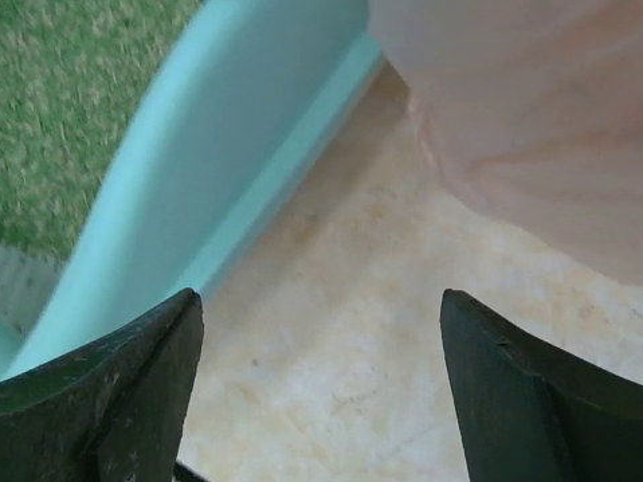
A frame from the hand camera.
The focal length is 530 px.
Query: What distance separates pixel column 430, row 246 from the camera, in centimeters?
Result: 30.6 centimeters
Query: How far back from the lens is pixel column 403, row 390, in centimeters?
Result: 31.6 centimeters
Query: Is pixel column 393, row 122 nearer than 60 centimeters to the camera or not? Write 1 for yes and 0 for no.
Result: 1
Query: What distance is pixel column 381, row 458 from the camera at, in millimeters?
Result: 320 millimeters
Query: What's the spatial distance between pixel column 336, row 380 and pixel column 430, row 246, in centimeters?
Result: 10.2 centimeters
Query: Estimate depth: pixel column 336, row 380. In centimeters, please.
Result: 32.7 centimeters
